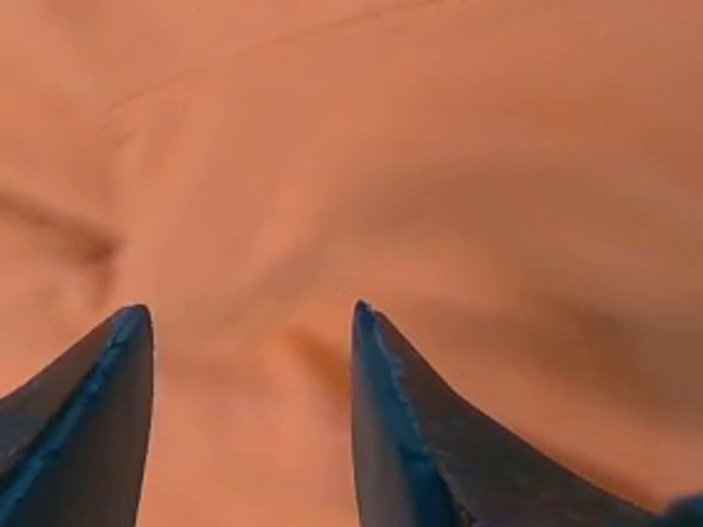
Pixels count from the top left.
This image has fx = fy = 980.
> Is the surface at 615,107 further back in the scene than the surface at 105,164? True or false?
False.
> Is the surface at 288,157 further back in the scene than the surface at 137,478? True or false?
True.
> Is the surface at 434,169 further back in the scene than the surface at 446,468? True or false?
True.
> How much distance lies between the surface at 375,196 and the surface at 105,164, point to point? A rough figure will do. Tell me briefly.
They're about 7cm apart.
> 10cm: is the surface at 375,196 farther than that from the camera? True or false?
True.
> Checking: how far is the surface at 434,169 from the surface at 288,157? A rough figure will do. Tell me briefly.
Around 3cm.
